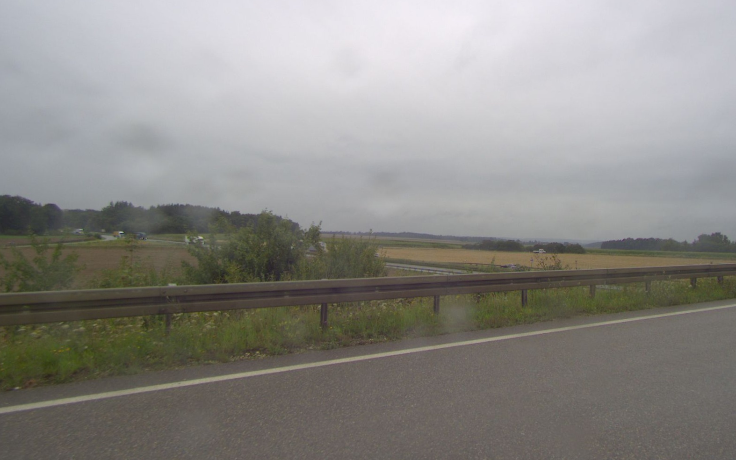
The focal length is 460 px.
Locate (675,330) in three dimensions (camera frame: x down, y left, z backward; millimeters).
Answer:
(1362, -4354, -6518)

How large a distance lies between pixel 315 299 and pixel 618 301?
6286 millimetres

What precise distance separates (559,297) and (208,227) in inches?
336

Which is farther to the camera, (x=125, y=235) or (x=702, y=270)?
(x=702, y=270)

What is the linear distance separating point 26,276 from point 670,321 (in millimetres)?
13652

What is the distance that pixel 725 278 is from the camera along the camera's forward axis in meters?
11.2

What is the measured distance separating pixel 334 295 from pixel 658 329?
4.64 meters

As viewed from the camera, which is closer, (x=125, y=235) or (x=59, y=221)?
(x=125, y=235)

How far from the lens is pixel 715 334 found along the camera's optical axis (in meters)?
6.41

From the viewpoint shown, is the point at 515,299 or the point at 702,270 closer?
the point at 515,299

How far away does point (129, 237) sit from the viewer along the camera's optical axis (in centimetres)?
740

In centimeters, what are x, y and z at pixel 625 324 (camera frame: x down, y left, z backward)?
(138, -394, -704)

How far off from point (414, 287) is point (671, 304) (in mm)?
5720

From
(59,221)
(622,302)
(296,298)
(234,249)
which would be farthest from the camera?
(59,221)

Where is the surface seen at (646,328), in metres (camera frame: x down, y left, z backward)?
(1.38, -4.07, -6.74)

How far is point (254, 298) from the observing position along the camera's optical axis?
5603 millimetres

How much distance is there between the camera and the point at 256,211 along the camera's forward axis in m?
12.5

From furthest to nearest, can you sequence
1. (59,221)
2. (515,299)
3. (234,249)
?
(59,221) → (234,249) → (515,299)

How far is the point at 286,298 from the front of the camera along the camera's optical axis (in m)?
5.73

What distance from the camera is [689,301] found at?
926cm

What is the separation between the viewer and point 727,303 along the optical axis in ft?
29.2

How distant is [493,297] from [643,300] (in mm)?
3136

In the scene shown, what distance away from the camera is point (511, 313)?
7.61m
